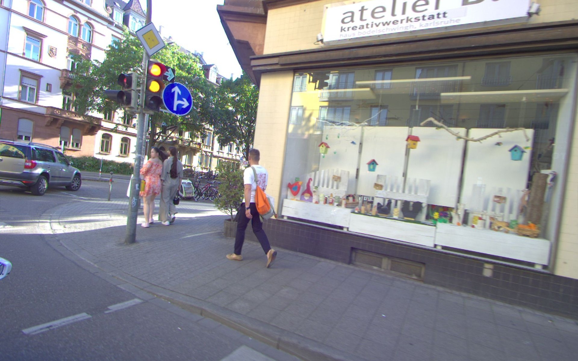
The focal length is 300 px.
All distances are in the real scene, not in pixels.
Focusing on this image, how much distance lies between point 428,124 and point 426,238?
1.78 metres

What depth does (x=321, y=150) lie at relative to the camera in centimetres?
634

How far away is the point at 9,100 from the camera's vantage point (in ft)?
92.4

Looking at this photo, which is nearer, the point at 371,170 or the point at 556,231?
the point at 556,231

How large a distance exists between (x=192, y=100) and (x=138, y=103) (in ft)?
3.40

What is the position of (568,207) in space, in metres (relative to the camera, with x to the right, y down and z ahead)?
(3.45, 0.22, 3.67)

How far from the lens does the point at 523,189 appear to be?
4420 mm

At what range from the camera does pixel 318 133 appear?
635 cm

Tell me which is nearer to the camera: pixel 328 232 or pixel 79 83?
pixel 328 232

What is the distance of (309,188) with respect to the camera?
5659 mm

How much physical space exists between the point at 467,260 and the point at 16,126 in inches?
1526

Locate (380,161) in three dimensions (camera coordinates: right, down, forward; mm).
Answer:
(1646, -476, 5436)

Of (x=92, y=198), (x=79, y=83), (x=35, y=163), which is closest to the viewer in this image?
(x=35, y=163)

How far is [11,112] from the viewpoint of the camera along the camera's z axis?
28.4 m

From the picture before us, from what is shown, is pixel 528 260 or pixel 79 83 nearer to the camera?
pixel 528 260

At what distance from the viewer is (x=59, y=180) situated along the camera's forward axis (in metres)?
11.1

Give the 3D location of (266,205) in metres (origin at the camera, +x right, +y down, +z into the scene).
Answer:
(-0.35, 0.24, 4.46)

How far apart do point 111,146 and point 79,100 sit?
30.0 ft

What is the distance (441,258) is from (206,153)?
50.5 m

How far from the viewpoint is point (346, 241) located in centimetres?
494

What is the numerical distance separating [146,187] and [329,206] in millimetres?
3715

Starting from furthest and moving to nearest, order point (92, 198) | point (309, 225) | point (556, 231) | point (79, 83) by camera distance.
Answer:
point (79, 83) > point (92, 198) > point (309, 225) > point (556, 231)

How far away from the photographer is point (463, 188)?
4.90 m
